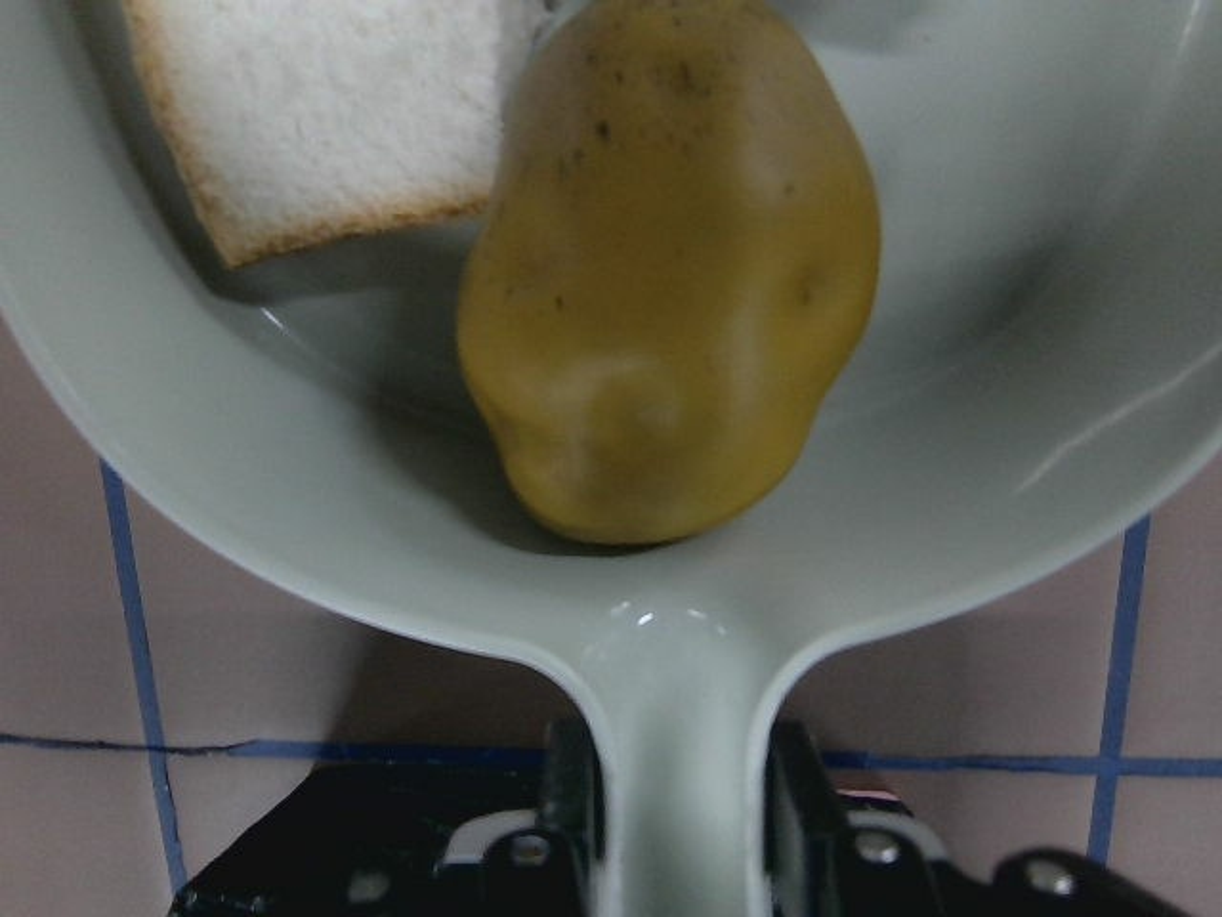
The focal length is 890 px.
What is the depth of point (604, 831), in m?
0.134
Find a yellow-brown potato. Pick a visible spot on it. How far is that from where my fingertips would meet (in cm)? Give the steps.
Where the fingertips would meet: pixel (680, 778), depth ≈ 16.0 cm
Yellow-brown potato: pixel (669, 285), depth ≈ 12.5 cm
Forward = object depth - fingertip depth = 12.5 - 16.0 = -3.5 cm
Right of the fingertips ≈ -0.4 cm
Down from the fingertips ≈ -8.2 cm
Distance = √(forward² + right² + down²) = √((-3.5)² + (-0.4)² + (-8.2)²) = 8.9 cm
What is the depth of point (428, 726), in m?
0.450
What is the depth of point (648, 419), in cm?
13.0
